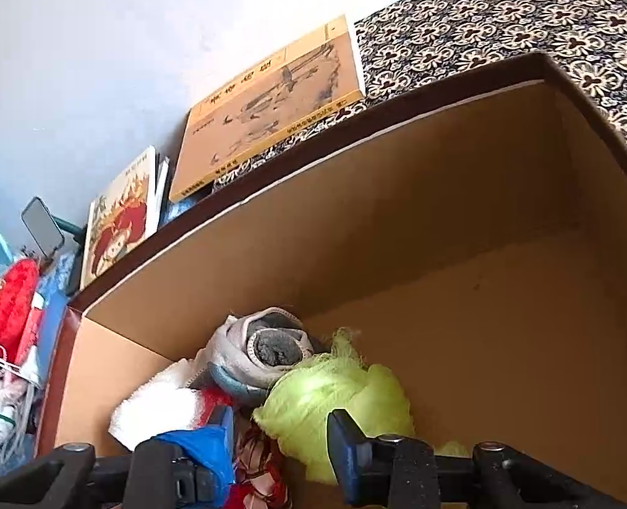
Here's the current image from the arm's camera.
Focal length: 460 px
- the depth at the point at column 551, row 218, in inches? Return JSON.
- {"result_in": 8.9}
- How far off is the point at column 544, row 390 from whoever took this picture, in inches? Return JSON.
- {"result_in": 7.7}
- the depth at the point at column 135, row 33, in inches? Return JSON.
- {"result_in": 20.5}
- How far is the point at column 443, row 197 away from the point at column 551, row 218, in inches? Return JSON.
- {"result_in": 2.5}
